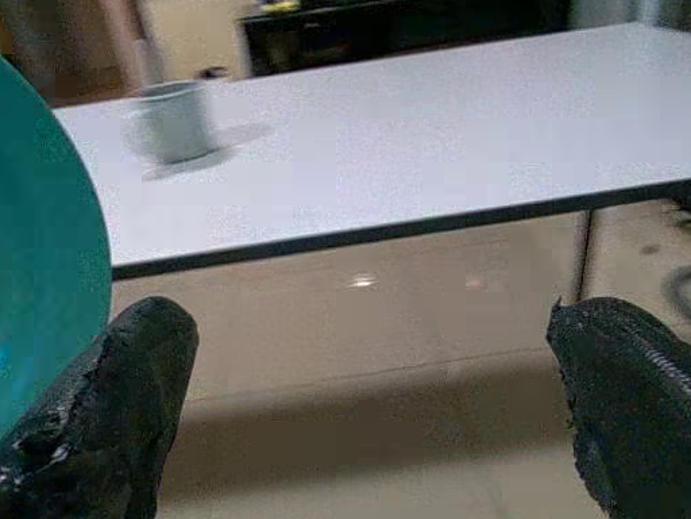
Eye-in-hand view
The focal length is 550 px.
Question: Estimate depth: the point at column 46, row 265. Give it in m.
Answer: 0.212 metres

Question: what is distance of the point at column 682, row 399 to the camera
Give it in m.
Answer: 0.067 metres

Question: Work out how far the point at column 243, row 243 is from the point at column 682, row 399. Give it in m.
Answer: 0.363 metres

